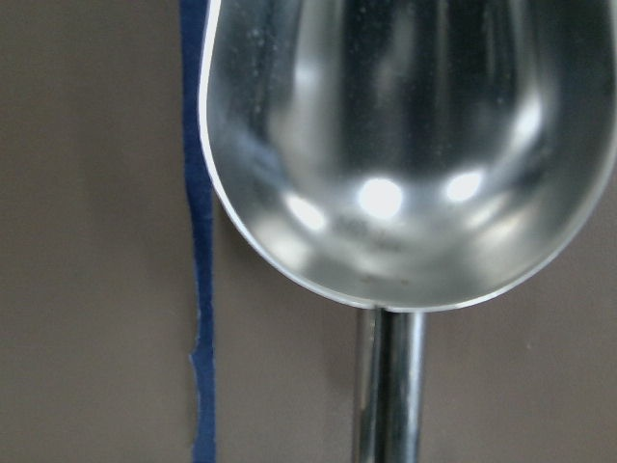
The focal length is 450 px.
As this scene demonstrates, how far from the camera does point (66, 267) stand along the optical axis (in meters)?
0.166

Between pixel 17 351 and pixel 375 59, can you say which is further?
pixel 17 351

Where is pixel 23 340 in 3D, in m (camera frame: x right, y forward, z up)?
(-0.113, 0.175, -0.043)

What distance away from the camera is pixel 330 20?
0.415 feet

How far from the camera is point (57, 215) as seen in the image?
0.161 m

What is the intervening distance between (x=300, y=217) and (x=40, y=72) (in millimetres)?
102

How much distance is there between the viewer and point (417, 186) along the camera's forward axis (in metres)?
0.130

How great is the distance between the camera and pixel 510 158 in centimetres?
12.8

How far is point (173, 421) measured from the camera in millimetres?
181

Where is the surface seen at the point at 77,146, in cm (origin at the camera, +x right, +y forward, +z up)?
(-8.0, 15.4, 2.9)

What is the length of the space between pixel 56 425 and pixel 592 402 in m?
0.215

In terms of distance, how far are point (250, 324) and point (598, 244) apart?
0.127 meters

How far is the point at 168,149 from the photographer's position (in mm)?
153

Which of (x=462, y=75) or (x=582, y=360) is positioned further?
(x=582, y=360)

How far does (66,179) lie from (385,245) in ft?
0.374

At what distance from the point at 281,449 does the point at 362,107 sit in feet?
0.453

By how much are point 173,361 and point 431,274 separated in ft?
0.356

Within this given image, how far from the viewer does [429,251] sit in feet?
0.412

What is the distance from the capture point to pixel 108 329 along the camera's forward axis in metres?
0.172

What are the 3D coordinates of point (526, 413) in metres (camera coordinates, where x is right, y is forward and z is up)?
(0.084, 0.173, -0.071)

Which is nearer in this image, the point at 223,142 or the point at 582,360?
the point at 223,142
